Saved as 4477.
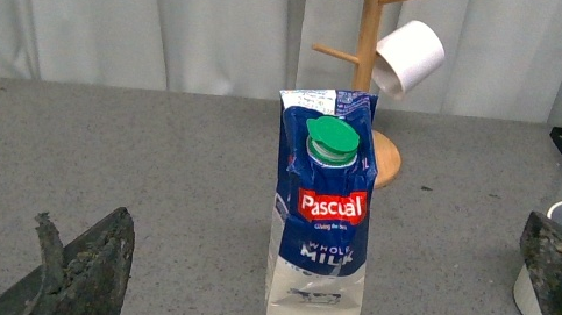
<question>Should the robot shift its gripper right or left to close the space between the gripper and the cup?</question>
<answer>Right.</answer>
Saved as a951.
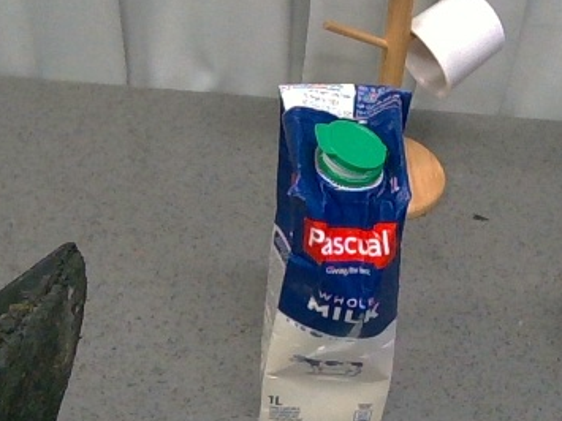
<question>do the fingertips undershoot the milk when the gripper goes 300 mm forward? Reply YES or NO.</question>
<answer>NO.</answer>
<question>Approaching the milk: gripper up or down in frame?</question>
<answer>Down.</answer>
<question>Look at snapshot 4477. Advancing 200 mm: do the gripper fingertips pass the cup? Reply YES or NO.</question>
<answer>NO.</answer>
